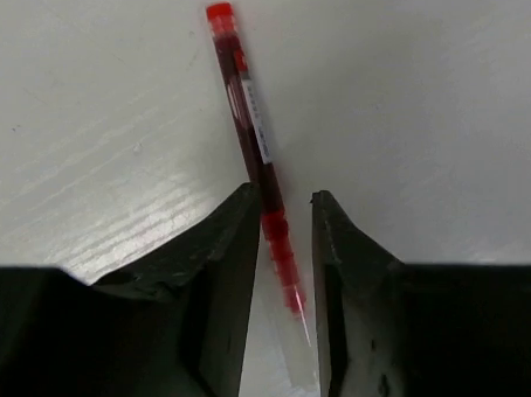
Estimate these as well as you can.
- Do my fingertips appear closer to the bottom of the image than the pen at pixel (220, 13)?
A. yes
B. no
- A.
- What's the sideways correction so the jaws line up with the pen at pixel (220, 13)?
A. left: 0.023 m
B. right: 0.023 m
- A.
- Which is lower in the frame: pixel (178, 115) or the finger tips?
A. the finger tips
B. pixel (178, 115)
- A.
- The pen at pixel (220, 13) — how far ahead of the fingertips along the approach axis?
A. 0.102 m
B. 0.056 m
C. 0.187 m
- B.
